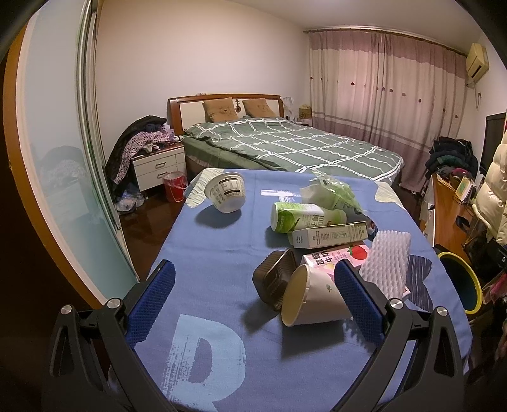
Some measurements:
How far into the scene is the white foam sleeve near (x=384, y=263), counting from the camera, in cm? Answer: 22.1
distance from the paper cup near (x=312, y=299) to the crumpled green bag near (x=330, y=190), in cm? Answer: 25.7
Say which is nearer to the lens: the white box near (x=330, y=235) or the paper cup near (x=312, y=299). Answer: paper cup
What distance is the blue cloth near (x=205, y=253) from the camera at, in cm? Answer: 32.6
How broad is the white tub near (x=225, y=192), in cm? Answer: 8.6
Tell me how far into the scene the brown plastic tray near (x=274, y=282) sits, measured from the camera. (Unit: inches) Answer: 9.0
